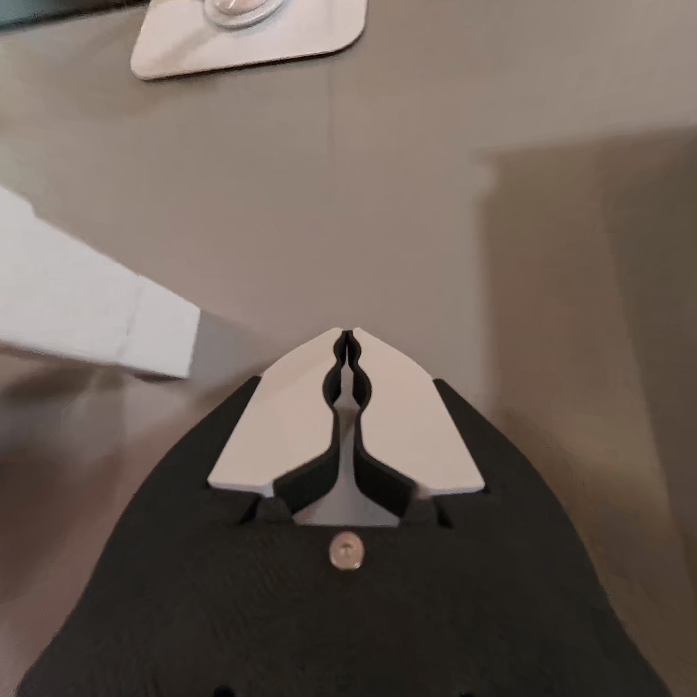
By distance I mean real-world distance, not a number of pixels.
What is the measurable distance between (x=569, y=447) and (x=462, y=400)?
101mm

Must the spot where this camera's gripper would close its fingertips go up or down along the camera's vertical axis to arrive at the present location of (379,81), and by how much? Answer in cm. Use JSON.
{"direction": "up", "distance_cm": 20.3}

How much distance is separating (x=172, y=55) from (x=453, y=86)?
0.26 meters

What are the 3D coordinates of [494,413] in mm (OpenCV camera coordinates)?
(78, 35, 156)

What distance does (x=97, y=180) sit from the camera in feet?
0.84

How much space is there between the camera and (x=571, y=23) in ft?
0.70

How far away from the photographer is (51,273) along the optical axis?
0.12m

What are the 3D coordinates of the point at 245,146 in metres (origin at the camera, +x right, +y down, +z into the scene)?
(-0.083, -0.163, 0.236)

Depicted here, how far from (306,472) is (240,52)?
0.36m

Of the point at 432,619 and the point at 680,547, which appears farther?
the point at 680,547

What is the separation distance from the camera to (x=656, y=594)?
12.6 centimetres

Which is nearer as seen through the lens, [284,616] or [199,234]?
[284,616]

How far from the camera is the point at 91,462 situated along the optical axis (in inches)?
7.54

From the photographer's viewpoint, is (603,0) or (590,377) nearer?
(590,377)

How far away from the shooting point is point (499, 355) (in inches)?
6.44

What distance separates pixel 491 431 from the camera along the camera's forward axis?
79 mm

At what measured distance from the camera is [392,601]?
0.147ft

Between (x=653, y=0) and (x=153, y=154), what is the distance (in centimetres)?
39.2

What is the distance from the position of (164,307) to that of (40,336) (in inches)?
2.52

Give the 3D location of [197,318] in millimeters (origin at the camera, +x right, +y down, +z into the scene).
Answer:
(-104, -21, 201)

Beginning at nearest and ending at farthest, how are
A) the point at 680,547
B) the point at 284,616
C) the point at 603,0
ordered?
the point at 284,616
the point at 680,547
the point at 603,0

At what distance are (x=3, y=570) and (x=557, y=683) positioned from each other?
30.1cm

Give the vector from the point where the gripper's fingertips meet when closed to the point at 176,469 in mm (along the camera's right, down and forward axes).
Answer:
(-39, 35, -78)

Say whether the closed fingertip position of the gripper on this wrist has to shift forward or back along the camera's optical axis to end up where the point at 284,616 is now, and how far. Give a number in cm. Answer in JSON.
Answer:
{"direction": "back", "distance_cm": 10.3}

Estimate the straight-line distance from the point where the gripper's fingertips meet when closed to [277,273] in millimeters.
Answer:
87

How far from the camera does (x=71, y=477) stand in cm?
19.1

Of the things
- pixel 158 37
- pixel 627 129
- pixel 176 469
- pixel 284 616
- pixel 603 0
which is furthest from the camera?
pixel 158 37
